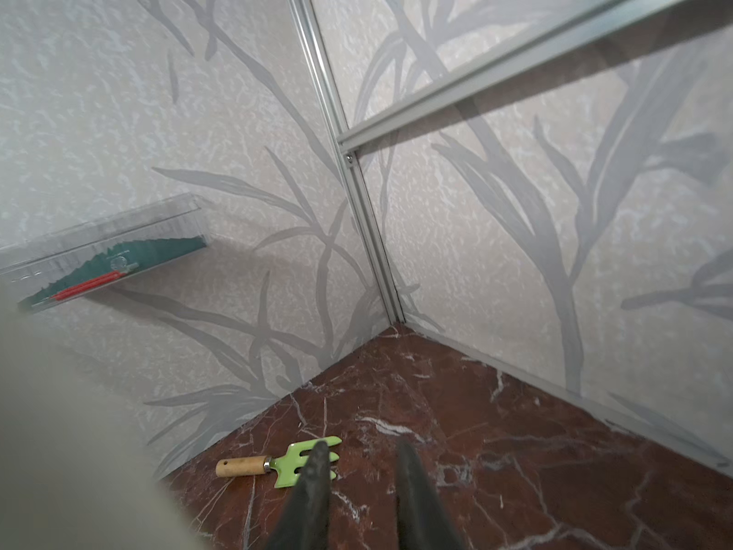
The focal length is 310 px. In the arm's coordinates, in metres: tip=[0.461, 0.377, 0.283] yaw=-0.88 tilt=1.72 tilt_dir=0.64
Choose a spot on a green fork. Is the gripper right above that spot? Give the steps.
Green fork: at (253, 464)
Going straight down, the gripper lands: below the image
Error right in the image ~ -0.248 m
Error up in the image ~ 0.279 m
Image right, in the arm's axes = (cos(yaw), sin(yaw)) = (cos(-0.88), sin(-0.88)) = (0.637, -0.771)
Image up, in the arm's axes = (-sin(yaw), cos(yaw)) = (0.771, 0.637)
Move = error right * image right + error up * image up = -0.248 * (0.637, -0.771) + 0.279 * (0.771, 0.637) = (0.057, 0.369) m
New position = tip + move = (0.461, 0.377) + (0.057, 0.369) = (0.518, 0.746) m
Distance to move = sqrt(0.057**2 + 0.369**2) = 0.373 m
Lined up (within 0.02 m)? 0.373 >= 0.02, so no
